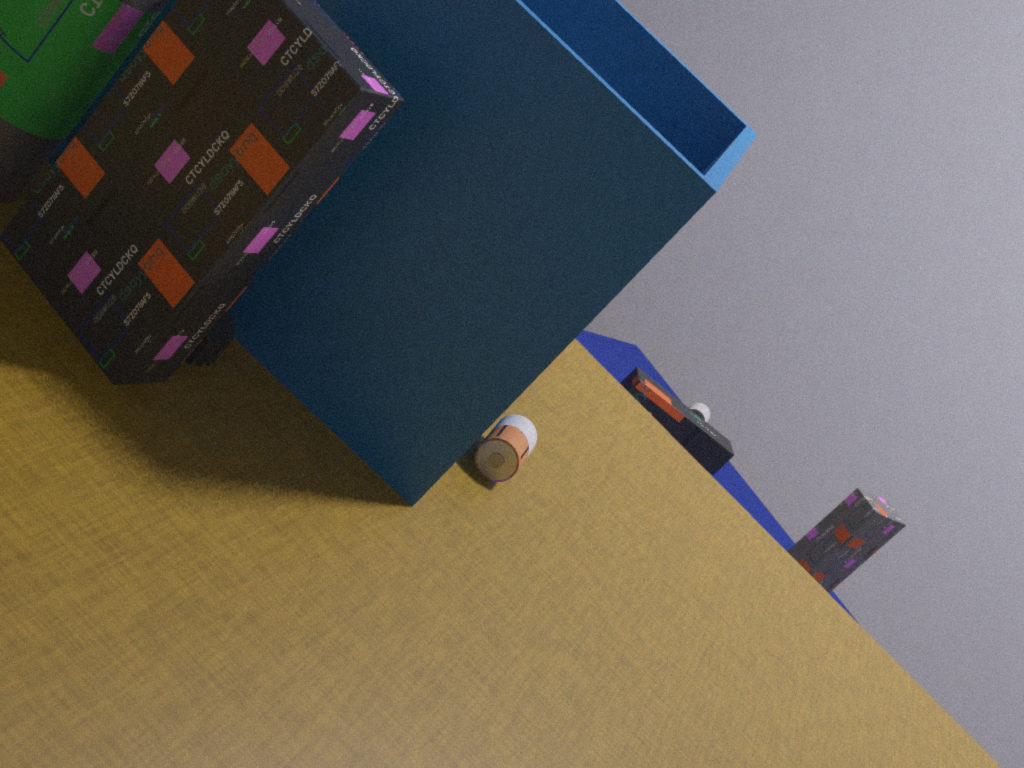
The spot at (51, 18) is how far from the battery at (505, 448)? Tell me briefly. I'd say 336 millimetres.
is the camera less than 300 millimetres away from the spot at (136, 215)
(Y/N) N
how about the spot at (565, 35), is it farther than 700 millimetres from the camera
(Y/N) Y
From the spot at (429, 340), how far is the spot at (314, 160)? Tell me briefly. I'd say 149 millimetres.
